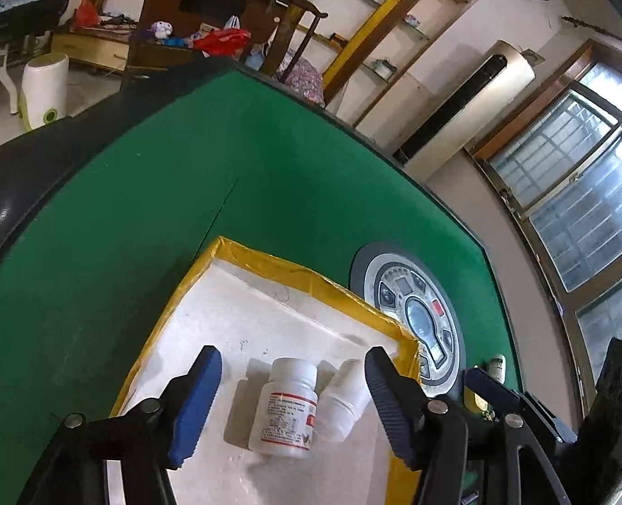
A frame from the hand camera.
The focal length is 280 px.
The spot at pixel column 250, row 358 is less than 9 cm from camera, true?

no

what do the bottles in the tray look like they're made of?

white plastic

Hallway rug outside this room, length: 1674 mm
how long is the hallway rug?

The hallway rug is 1674 mm long.

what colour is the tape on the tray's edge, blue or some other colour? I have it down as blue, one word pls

Yellow

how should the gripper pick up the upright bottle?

Close gently around its sides and lift straight up so the bottle lying next to it isn't knocked.

